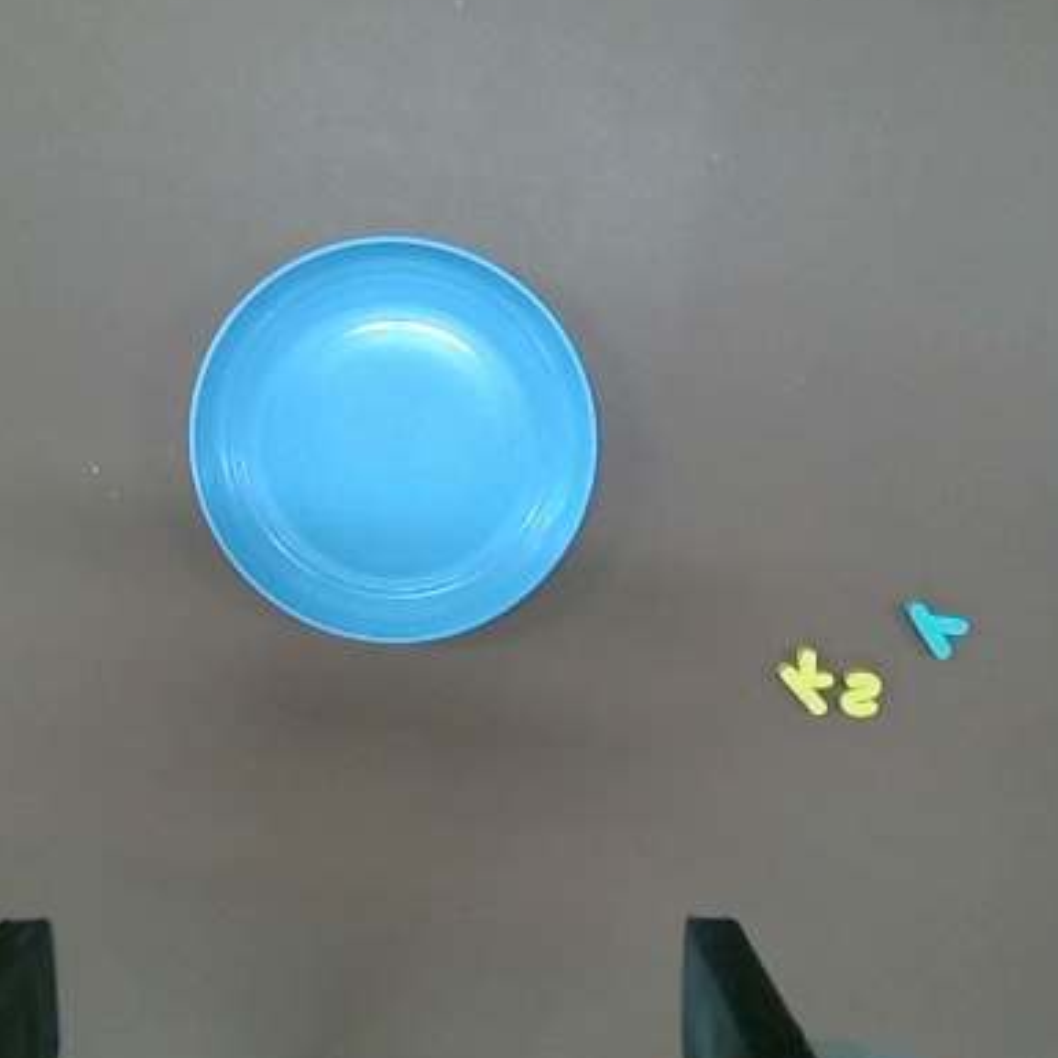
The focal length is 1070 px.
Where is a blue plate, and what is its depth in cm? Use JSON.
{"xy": [394, 443], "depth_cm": 53.4}
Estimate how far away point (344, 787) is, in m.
0.58
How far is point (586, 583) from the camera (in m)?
0.55
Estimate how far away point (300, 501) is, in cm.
53.9
